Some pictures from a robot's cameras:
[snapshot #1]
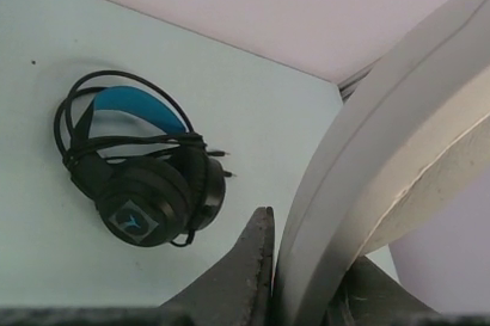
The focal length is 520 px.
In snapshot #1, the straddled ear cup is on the left.
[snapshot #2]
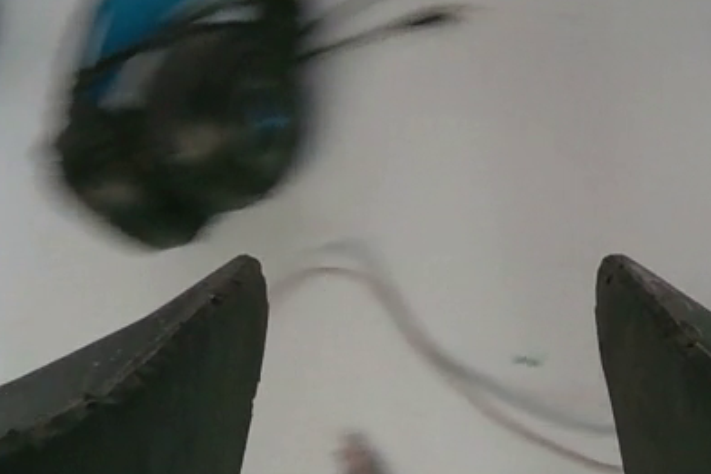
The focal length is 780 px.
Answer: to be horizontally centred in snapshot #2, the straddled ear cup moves right.
